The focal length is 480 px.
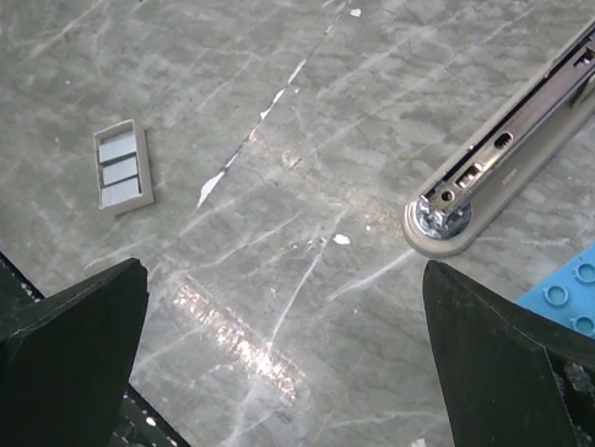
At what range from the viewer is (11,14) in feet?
1.245

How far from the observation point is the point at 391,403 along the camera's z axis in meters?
0.232

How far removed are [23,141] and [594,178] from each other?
0.357 m

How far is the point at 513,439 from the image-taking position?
8.6cm

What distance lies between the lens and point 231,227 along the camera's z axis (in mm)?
278

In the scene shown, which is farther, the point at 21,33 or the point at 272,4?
the point at 21,33

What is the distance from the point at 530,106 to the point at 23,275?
12.25 inches

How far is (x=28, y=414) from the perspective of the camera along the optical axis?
87mm

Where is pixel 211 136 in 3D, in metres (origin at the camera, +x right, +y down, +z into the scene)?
(-0.053, -0.054, 0.298)

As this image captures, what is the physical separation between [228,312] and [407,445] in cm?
11.2

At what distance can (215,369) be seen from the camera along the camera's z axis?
260 millimetres

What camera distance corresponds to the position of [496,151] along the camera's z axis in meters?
0.221

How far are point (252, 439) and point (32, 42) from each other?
1.076ft

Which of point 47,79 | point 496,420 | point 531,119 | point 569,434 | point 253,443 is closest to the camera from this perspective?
point 569,434

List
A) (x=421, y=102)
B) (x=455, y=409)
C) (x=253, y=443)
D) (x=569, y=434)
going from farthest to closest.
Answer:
1. (x=421, y=102)
2. (x=253, y=443)
3. (x=455, y=409)
4. (x=569, y=434)

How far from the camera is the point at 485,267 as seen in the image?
23.5 cm

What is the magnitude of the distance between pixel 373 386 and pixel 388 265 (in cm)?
5.9

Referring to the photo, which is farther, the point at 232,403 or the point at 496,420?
the point at 232,403

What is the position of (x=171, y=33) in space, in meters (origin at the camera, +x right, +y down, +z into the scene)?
(-0.087, -0.130, 0.328)

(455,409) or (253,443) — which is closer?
(455,409)

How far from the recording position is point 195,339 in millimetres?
267

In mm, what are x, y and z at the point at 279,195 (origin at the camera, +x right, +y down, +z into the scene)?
(-10, -16, 275)

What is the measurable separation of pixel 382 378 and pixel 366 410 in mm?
17
